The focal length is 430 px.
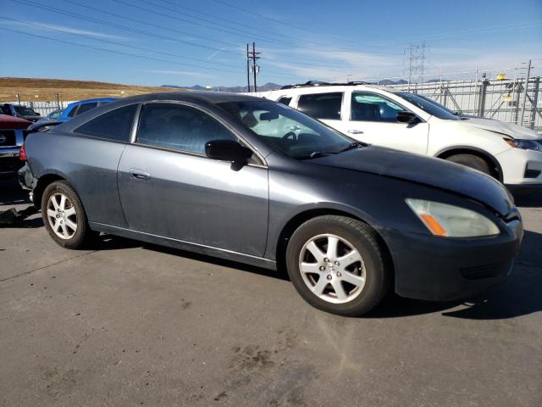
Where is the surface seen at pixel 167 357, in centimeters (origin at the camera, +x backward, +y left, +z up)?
(-250, 61, -90)

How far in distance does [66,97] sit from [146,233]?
67069 mm

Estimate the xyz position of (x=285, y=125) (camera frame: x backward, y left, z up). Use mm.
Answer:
(-3758, -130, 682)

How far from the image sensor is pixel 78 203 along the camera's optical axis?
160 inches

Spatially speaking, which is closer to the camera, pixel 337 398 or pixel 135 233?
pixel 337 398

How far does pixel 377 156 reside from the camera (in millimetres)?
3439

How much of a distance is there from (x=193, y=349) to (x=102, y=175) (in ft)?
6.48

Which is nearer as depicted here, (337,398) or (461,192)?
(337,398)

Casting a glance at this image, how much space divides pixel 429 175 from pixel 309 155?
2.90 feet

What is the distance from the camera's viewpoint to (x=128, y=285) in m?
3.49

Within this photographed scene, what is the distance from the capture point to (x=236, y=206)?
3137mm

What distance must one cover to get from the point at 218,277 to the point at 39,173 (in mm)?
2229

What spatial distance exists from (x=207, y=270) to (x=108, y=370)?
4.75ft

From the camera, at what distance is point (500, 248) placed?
8.58ft

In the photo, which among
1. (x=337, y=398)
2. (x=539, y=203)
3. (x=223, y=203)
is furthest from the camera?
(x=539, y=203)

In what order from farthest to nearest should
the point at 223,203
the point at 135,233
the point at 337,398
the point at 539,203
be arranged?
the point at 539,203
the point at 135,233
the point at 223,203
the point at 337,398

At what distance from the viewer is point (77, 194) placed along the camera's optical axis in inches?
160

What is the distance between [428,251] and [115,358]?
1956 mm

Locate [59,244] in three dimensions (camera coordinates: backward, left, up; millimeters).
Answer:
(-4375, 2166, -421)

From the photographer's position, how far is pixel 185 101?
143 inches

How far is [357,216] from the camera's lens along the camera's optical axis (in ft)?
8.96

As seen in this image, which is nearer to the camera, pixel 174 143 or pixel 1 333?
pixel 1 333

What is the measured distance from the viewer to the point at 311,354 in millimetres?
2490
